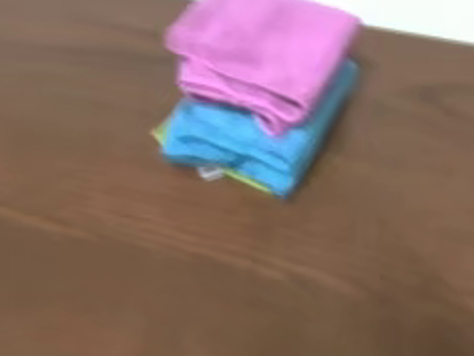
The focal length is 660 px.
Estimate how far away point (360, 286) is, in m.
0.485
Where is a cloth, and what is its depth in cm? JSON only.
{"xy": [260, 41], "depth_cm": 51.2}
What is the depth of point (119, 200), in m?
0.529
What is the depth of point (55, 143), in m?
0.567
